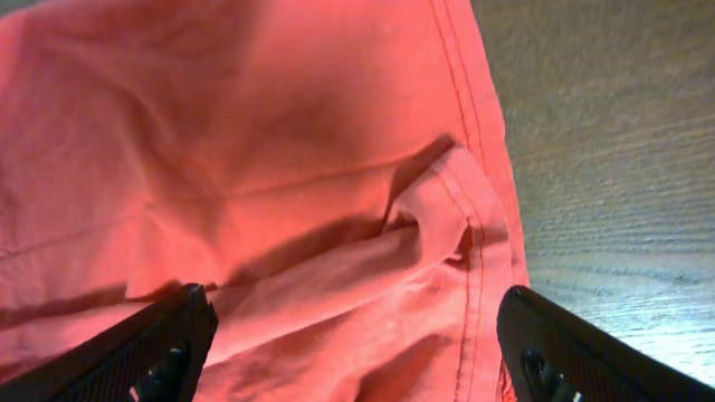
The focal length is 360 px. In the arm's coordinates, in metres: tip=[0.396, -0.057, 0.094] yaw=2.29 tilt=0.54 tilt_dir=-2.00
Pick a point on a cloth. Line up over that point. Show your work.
Cloth: pixel (254, 149)
Spot straight below the gripper: (398, 278)
Error right in the image ≈ -0.085 m
Error up in the image ≈ 0.071 m
Image right, in the arm's axes = (cos(yaw), sin(yaw)) = (cos(2.29), sin(2.29)) = (-0.659, 0.752)
Image up, in the arm's axes = (-sin(yaw), cos(yaw)) = (-0.752, -0.659)
Move = error right * image right + error up * image up = -0.085 * (-0.659, 0.752) + 0.071 * (-0.752, -0.659) = (0.003, -0.111) m
Target = tip + move = (0.396, -0.057) + (0.003, -0.111) = (0.399, -0.168) m
Distance to move = sqrt(0.003^2 + (-0.111)^2) = 0.111 m
Already lined up (within 0.02 m)? 0.111 >= 0.02, so no
